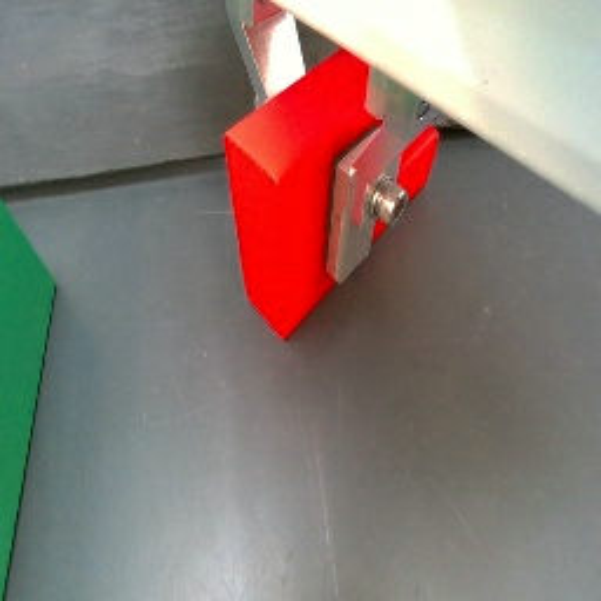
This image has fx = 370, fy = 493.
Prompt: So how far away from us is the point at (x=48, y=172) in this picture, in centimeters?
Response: 19.5 centimeters.

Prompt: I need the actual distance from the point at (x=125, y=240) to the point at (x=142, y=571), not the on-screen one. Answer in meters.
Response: 0.116 meters.

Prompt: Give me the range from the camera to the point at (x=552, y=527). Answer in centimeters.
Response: 11.2 centimeters.

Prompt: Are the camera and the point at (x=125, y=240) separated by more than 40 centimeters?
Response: No.

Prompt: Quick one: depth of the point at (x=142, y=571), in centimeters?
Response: 11.2 centimeters.

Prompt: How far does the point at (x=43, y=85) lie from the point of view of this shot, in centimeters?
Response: 18.9 centimeters.

